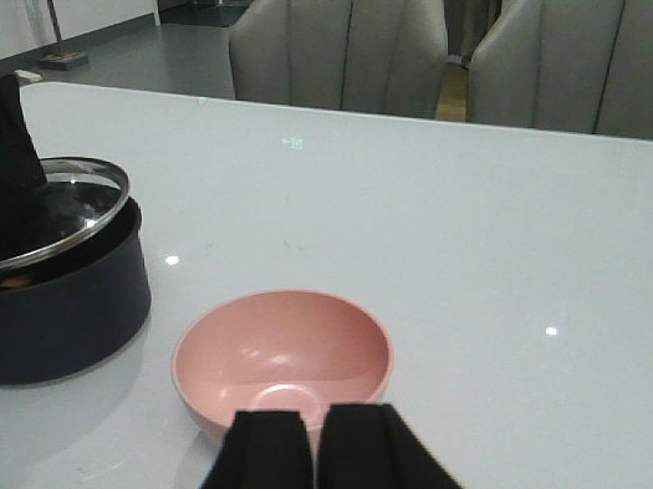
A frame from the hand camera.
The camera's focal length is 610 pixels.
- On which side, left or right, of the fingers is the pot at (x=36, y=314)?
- Left, that's it.
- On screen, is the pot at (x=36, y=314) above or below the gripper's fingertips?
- In the frame, the pot at (x=36, y=314) is above the gripper's fingertips.
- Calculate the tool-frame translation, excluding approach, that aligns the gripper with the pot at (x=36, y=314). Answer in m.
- It's 0.176 m left and 0.088 m down in the gripper's frame.
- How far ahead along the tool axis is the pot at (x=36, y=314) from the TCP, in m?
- 0.270 m.
